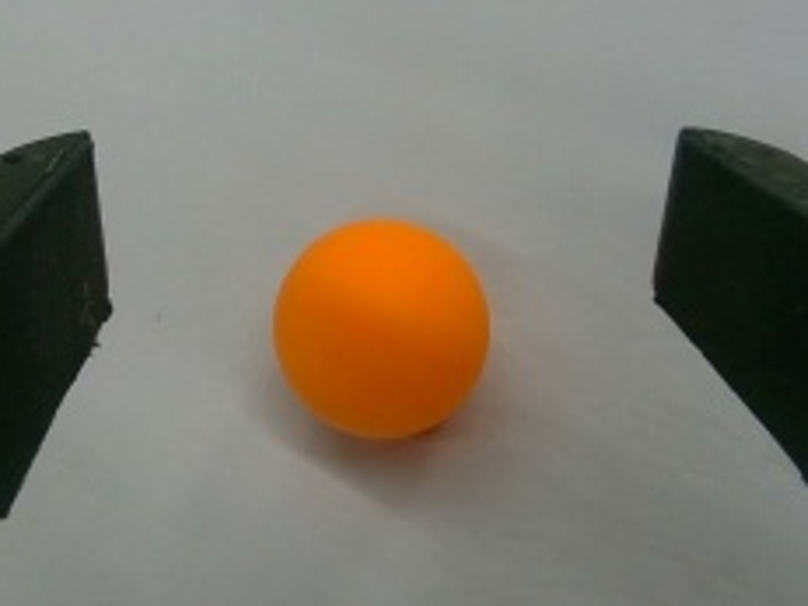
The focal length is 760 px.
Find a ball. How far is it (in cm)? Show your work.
Location: (383, 331)
Endpoints: (383, 218), (383, 439)
Apparent size = 439 - 218 = 221 px
True size ~ 4.0 cm
Distance = focal length * true size / apparent size = 760 * 4.0 / 221 = 13.8 cm
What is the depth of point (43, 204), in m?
0.084
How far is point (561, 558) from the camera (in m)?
0.136
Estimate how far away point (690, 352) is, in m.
0.153
